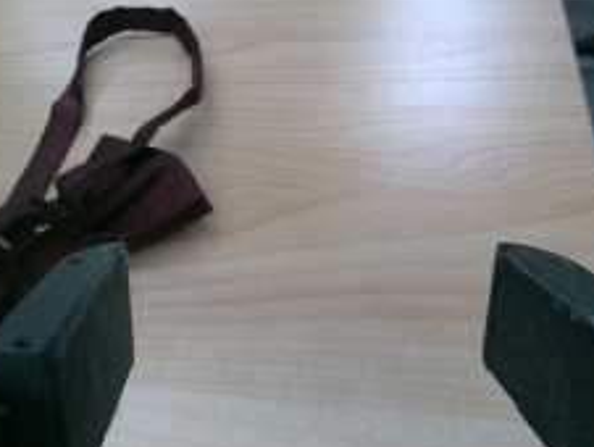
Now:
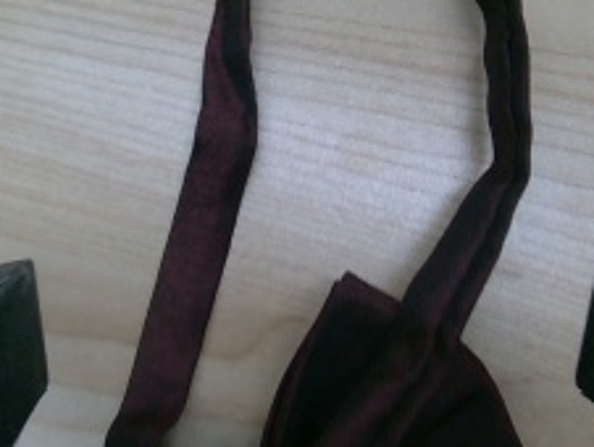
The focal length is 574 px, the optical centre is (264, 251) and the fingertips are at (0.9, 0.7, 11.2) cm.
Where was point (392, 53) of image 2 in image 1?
[154, 80]
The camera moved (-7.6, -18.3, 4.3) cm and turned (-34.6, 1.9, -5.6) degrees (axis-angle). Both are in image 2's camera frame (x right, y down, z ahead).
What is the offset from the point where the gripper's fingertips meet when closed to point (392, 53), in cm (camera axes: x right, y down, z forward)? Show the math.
Match in image 1: (154, 80)
Lens distortion: small
Corrected for the turn = (154, 80) rotated by (34.6, -1.9, 5.6) degrees = (119, -488)
Shift in y = -488 − 53 = -541 px
Pixels from centre = -488 − 251 = -739 px
Depth = (focal length × move down − pixels from centre × move ahead) ÷ shift = (574 × (-18.3) − (-739) × 4.3) ÷ (-541) = (-10504.2 − (-3177.7)) ÷ (-541) = -7326.5 ÷ (-541) = 13.5 cm
Right of the camera = (x − centre x) × depth ÷ focal length = (392 − 264) × 13.5 ÷ 574 = 3.0 cm
Down from the camera = (y − centre y) × depth ÷ focal length = (53 − 251) × 13.5 ÷ 574 = -4.7 cm
From the fingertips = (right, down, depth) − fingertips = (3.0, -4.7, 13.5) − (0.9, 0.7, 11.2) = (2.1, -5.4, 2.3) cm
Between the fingers? no
